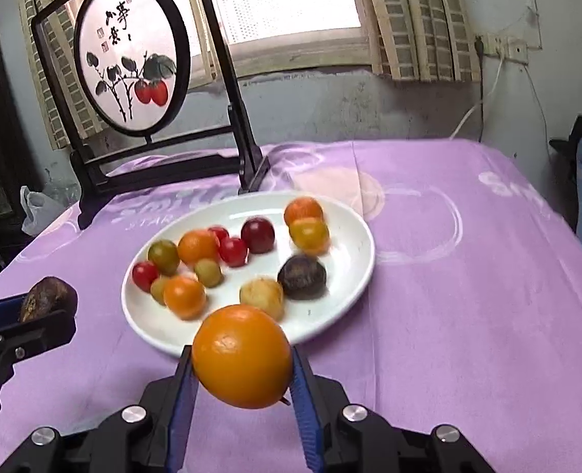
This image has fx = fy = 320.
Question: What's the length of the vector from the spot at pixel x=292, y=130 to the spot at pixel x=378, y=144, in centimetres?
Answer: 60.2 cm.

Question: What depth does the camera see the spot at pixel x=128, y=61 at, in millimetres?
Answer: 401 mm.

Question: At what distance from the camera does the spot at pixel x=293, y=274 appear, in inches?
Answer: 10.8 in.

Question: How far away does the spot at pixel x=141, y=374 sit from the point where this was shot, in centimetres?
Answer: 23.0 cm.

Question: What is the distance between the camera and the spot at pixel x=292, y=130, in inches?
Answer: 42.5 in.

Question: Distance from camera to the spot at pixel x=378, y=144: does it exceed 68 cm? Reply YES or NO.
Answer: NO.

